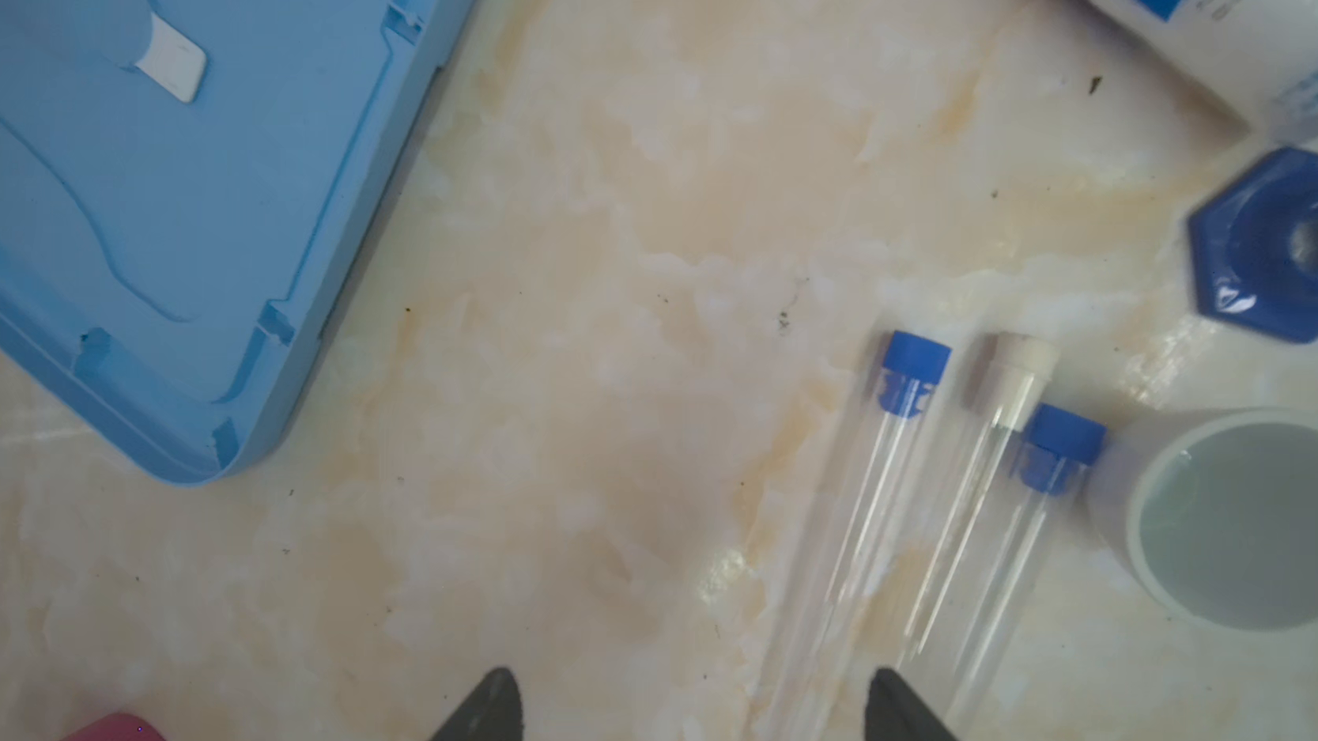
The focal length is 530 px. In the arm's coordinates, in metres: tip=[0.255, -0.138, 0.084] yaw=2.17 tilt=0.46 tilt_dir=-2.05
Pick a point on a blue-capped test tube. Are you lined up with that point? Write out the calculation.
Blue-capped test tube: pixel (847, 543)
Going straight down, the gripper lands at: (736, 551)
Gap right in the image ≈ 0.034 m
Gap up in the image ≈ 0.005 m
Image right, in the arm's axes = (cos(yaw), sin(yaw)) = (cos(2.17), sin(2.17)) = (-0.564, 0.826)
Image up, in the arm's axes = (-sin(yaw), cos(yaw)) = (-0.826, -0.564)
Move = gap right · image right + gap up · image up = 0.034 · (-0.564, 0.826) + 0.005 · (-0.826, -0.564) = (-0.023, 0.025) m
Target = tip + move = (0.255, -0.138) + (-0.023, 0.025) = (0.232, -0.113) m
Distance to move = √((-0.023)² + 0.025²) = 0.034 m
Lined up (within 0.02 m)? 0.034 ≥ 0.02, so no
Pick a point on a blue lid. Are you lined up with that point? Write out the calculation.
Blue lid: pixel (1063, 438)
Going straight down, the gripper lands at: (736, 551)
Gap right in the image ≈ 0.084 m
Gap up in the image ≈ 0.038 m
Image right, in the arm's axes = (cos(yaw), sin(yaw)) = (cos(2.17), sin(2.17)) = (-0.564, 0.826)
Image up, in the arm's axes = (-sin(yaw), cos(yaw)) = (-0.826, -0.564)
Move = gap right · image right + gap up · image up = 0.084 · (-0.564, 0.826) + 0.038 · (-0.826, -0.564) = (-0.079, 0.048) m
Target = tip + move = (0.255, -0.138) + (-0.079, 0.048) = (0.176, -0.090) m
Distance to move = √((-0.079)² + 0.048²) = 0.092 m
Lined up (within 0.02 m)? 0.092 ≥ 0.02, so no
